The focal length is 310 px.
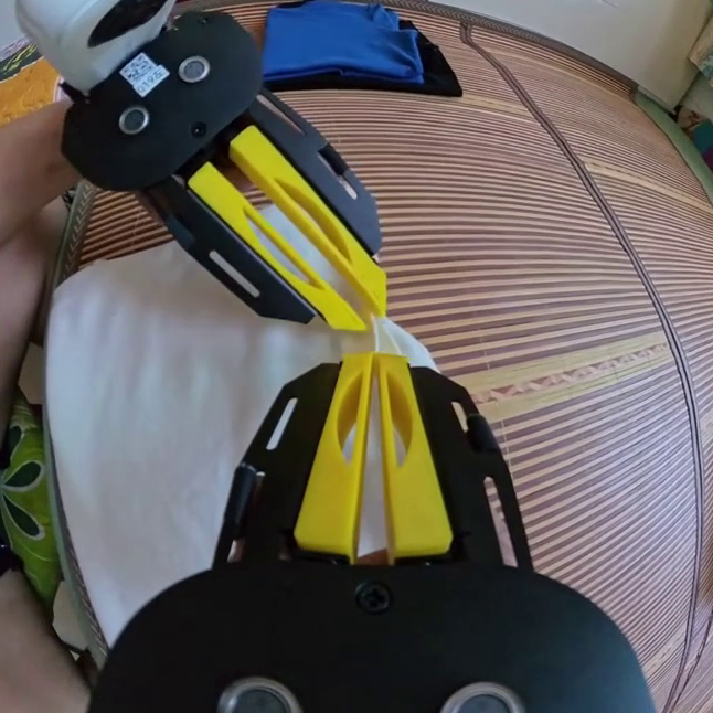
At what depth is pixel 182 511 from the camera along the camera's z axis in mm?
270

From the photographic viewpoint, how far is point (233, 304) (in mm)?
309

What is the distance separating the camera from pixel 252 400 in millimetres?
290

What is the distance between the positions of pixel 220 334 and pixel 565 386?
0.405m

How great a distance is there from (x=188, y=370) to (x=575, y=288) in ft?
1.673

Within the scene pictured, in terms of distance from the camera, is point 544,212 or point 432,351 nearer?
point 432,351

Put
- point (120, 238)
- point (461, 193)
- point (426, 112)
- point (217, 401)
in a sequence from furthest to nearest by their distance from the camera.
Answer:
point (426, 112)
point (461, 193)
point (120, 238)
point (217, 401)

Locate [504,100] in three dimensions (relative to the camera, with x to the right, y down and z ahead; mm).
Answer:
(339, -605, 527)

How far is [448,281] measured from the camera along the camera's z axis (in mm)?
350

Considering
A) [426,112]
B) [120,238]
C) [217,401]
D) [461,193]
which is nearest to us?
[217,401]

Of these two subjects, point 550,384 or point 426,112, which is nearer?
point 550,384

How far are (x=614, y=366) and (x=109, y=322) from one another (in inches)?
26.14

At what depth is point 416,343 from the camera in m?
0.292

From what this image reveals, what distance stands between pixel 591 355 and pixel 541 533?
0.241m

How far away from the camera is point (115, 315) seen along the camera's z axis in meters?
0.304

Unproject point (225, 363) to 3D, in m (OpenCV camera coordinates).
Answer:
(-0.132, 0.007, 0.298)

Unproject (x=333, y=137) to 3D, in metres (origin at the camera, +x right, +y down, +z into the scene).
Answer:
(-0.039, -0.338, 0.410)

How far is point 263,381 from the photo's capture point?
29.2 cm

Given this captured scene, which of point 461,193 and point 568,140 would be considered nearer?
point 461,193

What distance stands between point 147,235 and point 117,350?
15.3 cm

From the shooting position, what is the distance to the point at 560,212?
1.382 feet

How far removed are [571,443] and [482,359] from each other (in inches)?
6.19

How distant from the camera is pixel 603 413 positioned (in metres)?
0.324
